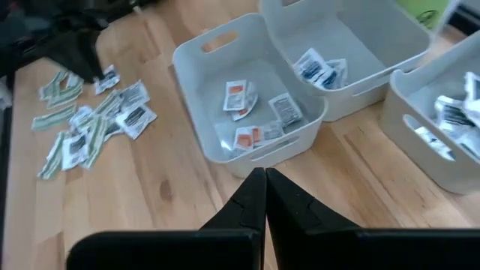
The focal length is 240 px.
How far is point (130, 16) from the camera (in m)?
0.541
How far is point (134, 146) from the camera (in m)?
0.374
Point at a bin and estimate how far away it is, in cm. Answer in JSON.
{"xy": [249, 60], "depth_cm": 39.2}
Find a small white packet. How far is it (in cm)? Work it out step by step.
Location: (133, 119)
Edge pixels: (123, 130), (146, 106)
Apparent size = sqrt((146 - 123)^2 + (130 - 106)^2) = 33 px
Physical size: about 5.2 cm
Distance from the camera = focal length * physical size / apparent size = 240 * 5.2 / 33 = 37.8 cm
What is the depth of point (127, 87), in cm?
43.7
